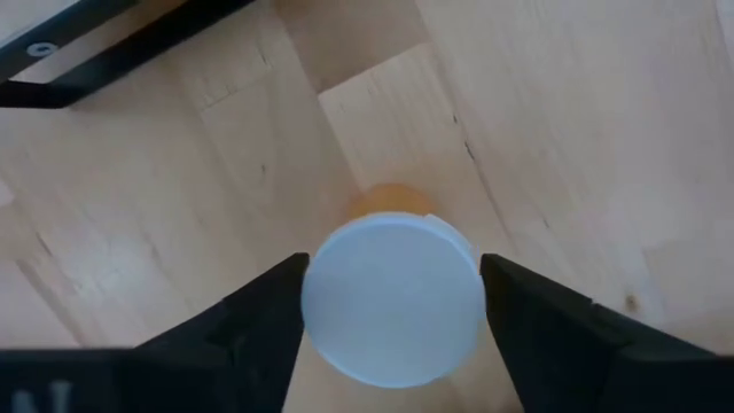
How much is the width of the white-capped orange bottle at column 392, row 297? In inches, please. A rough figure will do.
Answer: 2 inches.
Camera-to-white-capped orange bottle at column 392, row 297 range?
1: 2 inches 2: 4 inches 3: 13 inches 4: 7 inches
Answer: 2: 4 inches
